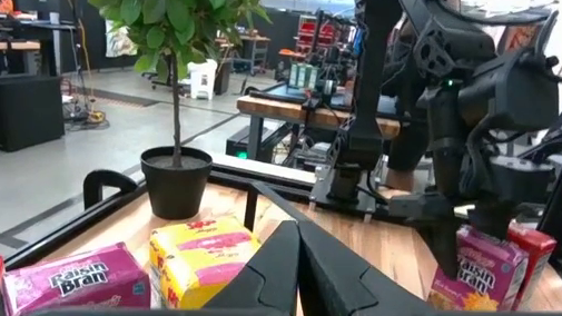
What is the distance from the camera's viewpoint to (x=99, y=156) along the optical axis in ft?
10.537

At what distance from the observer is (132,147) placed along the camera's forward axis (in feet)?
11.652

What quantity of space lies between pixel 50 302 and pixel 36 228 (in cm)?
228.4

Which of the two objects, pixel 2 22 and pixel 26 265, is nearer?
pixel 26 265

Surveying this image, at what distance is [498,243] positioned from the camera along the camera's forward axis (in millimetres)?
404

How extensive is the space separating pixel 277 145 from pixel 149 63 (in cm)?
200.8

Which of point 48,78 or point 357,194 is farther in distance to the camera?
point 48,78

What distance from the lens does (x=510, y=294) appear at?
399 millimetres

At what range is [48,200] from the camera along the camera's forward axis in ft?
7.666

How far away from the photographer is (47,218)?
2.129 metres

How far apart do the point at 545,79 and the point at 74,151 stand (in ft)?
11.759

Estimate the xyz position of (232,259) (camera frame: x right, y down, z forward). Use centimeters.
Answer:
(-3.2, 6.7, 23.2)

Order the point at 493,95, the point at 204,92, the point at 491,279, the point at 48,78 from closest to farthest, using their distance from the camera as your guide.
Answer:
the point at 493,95 < the point at 491,279 < the point at 48,78 < the point at 204,92

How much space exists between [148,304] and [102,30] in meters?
6.232

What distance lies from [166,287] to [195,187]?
0.391 meters

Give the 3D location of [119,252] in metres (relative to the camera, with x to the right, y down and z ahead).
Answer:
(-0.106, 0.062, 0.230)

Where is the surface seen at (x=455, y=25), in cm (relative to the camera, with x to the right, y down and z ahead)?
(20.7, -15.8, 44.2)

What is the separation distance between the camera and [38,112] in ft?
10.646

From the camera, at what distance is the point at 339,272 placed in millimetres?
71

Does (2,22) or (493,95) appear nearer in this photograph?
(493,95)

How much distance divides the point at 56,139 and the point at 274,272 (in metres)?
4.090

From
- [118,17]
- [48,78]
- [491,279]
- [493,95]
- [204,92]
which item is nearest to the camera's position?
[493,95]

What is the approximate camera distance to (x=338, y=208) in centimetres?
71.9
